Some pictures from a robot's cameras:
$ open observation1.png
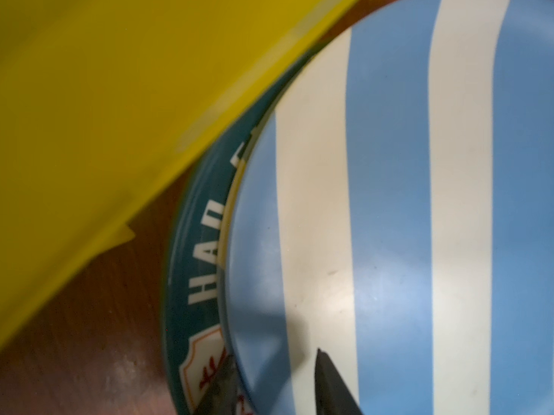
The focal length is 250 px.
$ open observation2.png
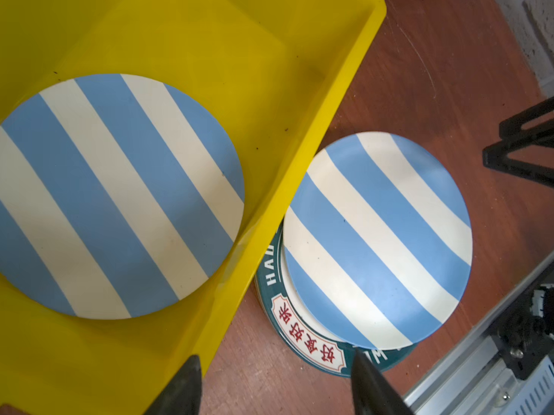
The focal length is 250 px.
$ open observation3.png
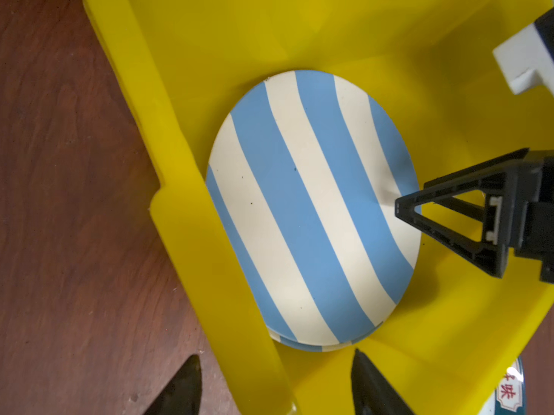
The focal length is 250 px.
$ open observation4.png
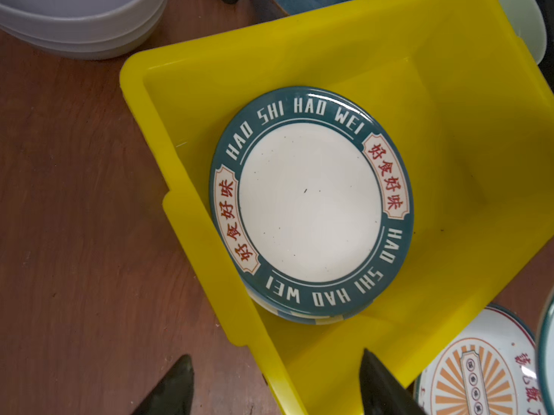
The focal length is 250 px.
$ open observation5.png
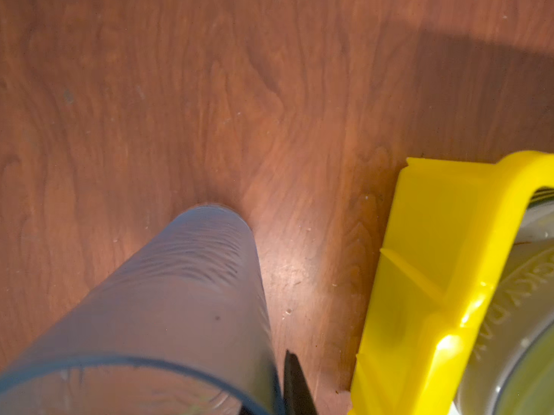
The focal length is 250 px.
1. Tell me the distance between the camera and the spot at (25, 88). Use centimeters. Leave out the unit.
15.6
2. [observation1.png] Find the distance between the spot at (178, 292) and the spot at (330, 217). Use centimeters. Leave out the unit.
6.3
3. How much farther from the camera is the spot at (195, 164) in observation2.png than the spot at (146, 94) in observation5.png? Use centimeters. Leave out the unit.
7.8
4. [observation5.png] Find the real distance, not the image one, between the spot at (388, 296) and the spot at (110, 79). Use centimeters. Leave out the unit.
23.2
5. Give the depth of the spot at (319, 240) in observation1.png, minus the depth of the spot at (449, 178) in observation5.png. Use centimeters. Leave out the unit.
-3.4
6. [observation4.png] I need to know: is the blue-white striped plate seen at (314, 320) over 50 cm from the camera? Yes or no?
No
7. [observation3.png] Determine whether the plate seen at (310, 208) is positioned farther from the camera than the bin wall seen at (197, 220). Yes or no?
Yes
